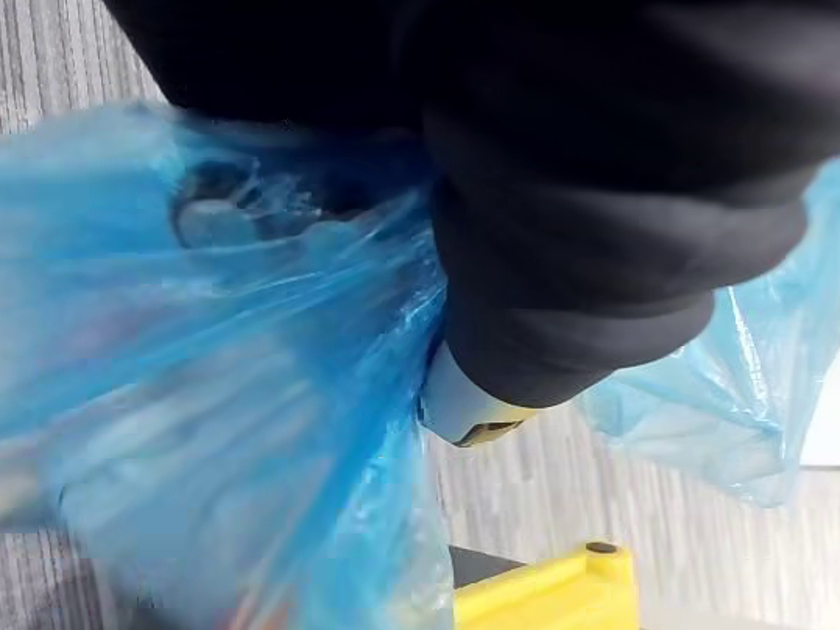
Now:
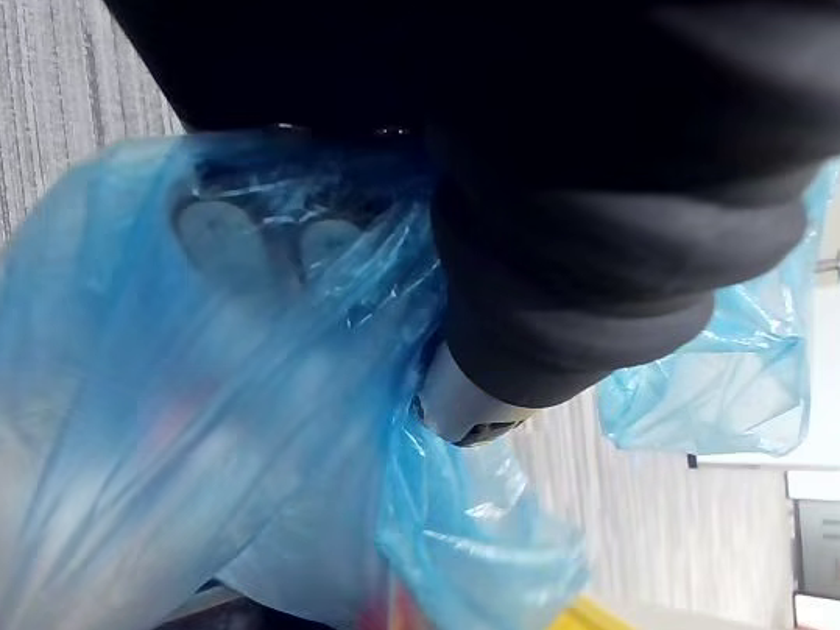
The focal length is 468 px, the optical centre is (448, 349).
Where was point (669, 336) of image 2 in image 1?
on the gripper
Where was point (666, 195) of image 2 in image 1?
on the gripper
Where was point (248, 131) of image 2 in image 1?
on the gripper
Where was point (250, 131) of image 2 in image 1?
on the gripper
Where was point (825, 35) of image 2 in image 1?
on the gripper
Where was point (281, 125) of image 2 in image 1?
on the gripper
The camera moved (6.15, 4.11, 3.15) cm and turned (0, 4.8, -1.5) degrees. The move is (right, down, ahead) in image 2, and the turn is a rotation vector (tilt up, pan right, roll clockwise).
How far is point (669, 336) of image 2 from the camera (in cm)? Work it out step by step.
In image 1: it moves with the camera, so can't triangulate
Depth ≈ 7.3 cm
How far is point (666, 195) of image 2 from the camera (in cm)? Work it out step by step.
In image 1: it moves with the camera, so can't triangulate
Depth ≈ 5.6 cm
